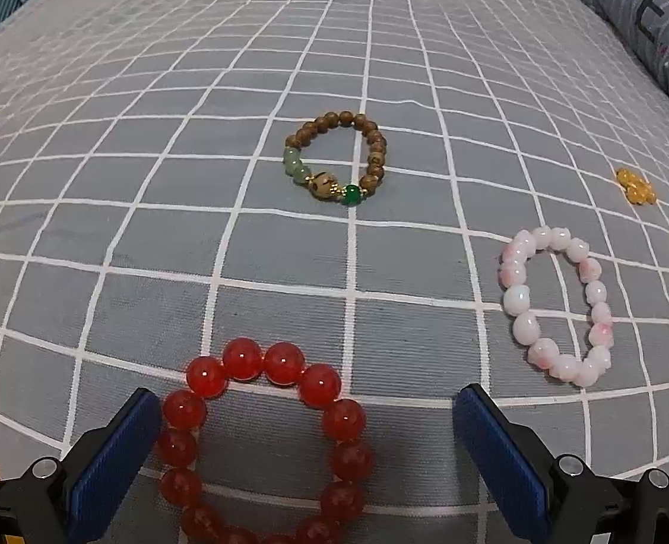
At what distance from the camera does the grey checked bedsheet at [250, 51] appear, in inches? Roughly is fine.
I'd estimate 10 inches.

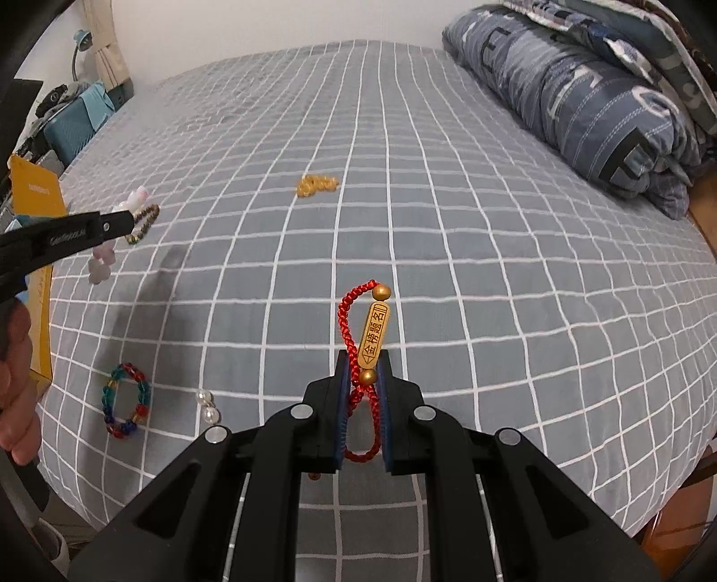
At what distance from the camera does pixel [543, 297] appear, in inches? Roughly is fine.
I'd estimate 8 inches.

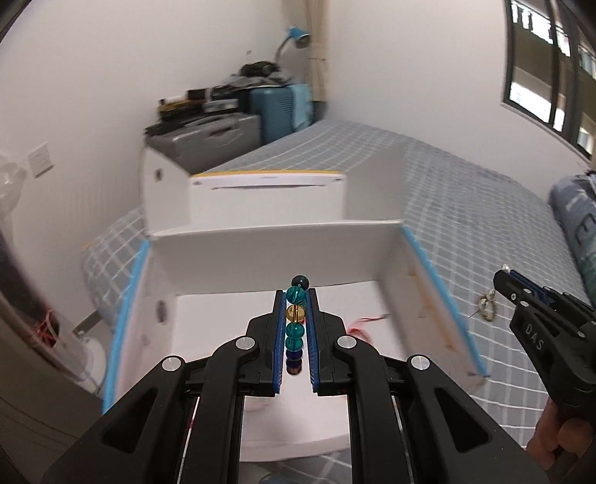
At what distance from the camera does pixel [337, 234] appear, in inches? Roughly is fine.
I'd estimate 12 inches.

